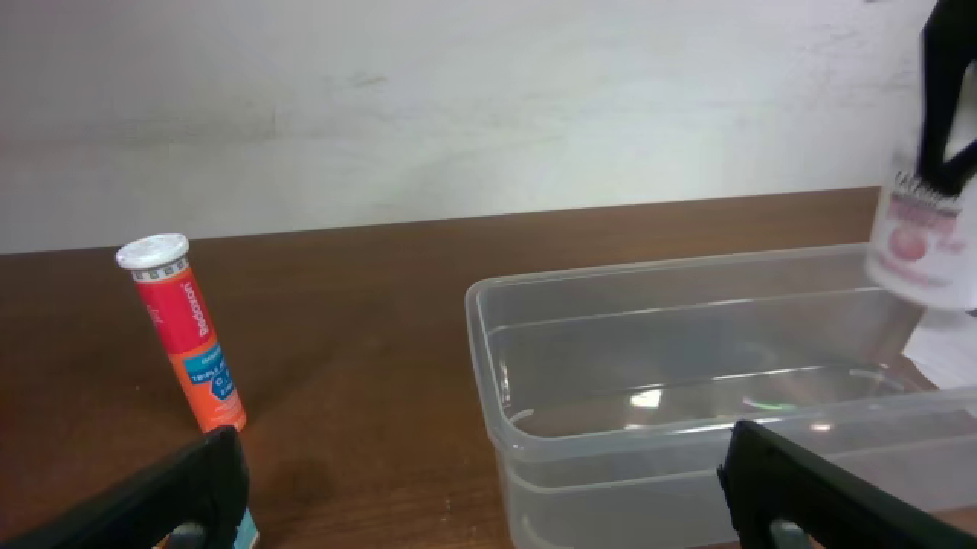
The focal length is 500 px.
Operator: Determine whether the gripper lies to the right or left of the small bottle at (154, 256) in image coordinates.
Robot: right
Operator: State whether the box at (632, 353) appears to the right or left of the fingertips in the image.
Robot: right
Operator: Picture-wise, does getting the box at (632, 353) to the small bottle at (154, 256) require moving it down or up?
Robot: up
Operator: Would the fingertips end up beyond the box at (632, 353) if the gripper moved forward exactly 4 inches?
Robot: no
